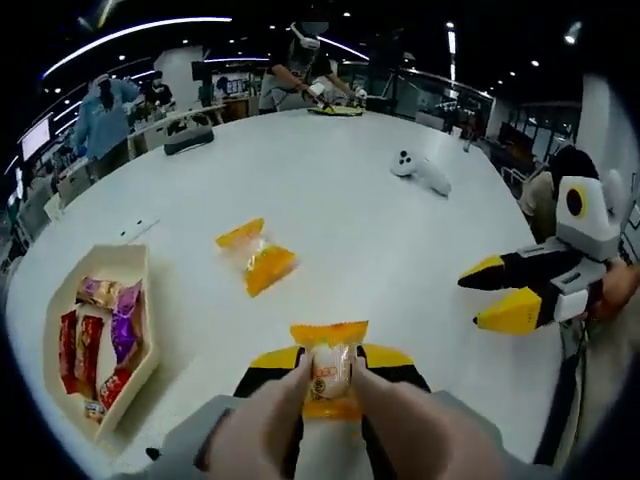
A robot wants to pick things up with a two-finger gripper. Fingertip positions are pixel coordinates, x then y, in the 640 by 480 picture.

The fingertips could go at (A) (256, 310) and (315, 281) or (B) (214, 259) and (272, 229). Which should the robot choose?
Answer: B

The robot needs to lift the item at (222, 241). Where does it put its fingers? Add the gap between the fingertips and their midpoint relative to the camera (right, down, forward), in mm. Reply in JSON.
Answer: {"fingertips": [[223, 270], [285, 245]], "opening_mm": 65, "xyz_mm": [-66, 10, 190]}

